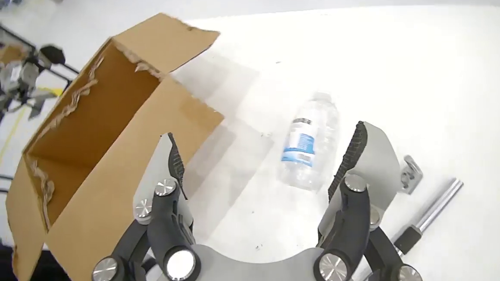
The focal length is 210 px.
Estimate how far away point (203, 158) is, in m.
0.435
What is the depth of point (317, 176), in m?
0.307
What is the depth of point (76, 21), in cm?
269.3
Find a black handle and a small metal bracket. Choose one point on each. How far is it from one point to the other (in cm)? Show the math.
Black handle: at (408, 239), depth ≈ 26.1 cm
Small metal bracket: at (409, 173), depth ≈ 28.2 cm
Difference in the image plane ≈ 8.4 cm
Depth difference = 28.2 - 26.1 = 2.1 cm
Total distance = √(difference in the image plane² + depth difference²) = √(8.4² + 2.1²) = 8.7 cm
